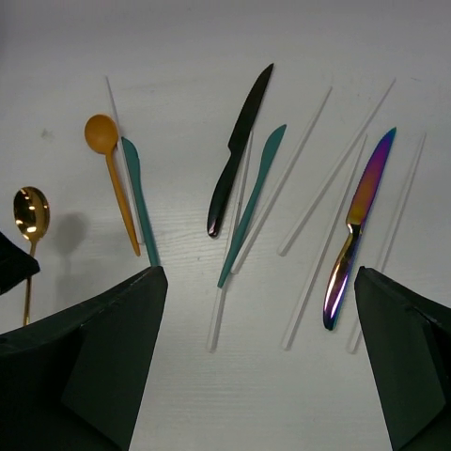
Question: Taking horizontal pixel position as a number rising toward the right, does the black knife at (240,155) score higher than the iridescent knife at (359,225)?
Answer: no

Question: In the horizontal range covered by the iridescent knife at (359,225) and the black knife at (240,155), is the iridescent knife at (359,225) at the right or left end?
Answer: right

